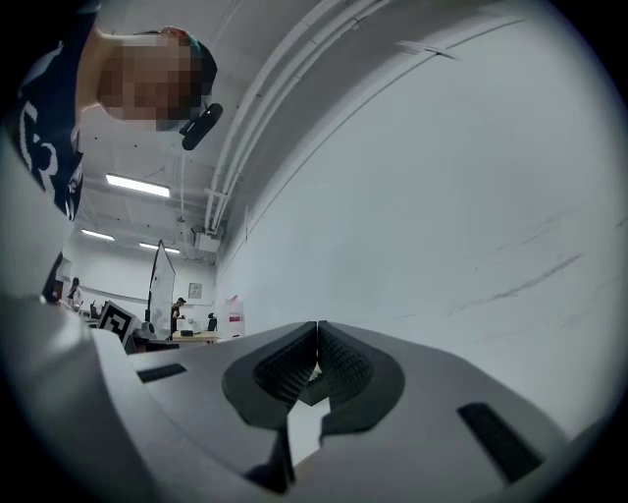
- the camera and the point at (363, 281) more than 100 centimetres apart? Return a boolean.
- False
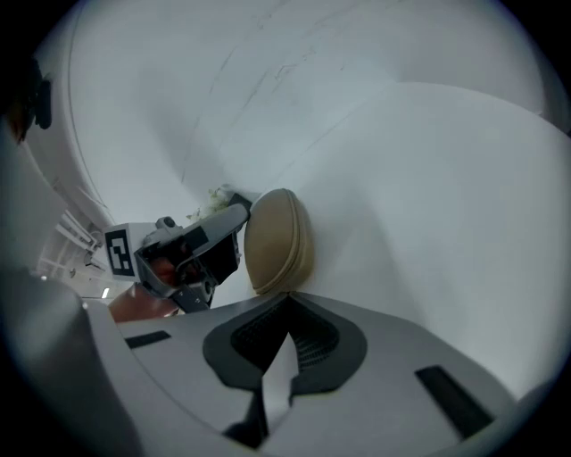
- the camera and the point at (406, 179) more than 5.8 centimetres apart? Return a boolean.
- True
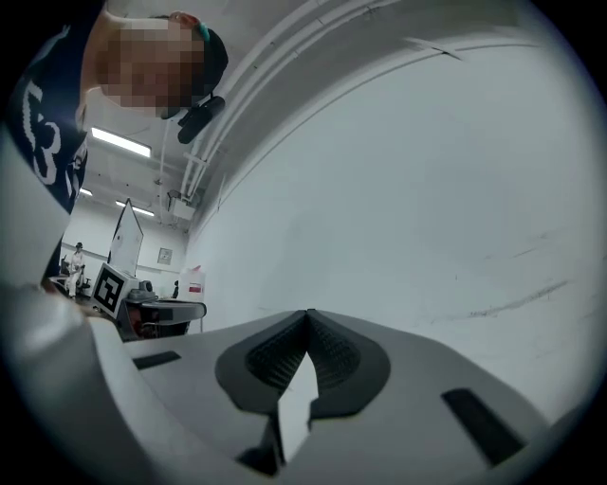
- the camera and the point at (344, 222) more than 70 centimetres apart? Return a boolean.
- False
